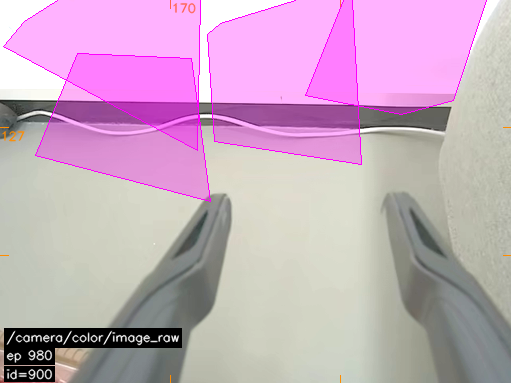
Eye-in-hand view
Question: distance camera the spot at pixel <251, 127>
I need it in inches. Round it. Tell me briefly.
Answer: Maybe 21 inches.

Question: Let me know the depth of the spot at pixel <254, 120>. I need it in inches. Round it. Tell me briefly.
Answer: I'd say 21 inches.

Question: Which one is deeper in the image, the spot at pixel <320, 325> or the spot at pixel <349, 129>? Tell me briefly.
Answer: The spot at pixel <349, 129> is the more distant one.

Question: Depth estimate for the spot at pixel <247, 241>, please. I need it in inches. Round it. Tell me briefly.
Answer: Around 17 inches.

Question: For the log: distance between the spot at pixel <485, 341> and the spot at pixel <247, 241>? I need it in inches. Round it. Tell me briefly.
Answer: I'd say 14 inches.

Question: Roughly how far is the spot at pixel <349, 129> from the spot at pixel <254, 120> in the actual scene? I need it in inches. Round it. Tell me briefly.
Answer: About 5 inches.

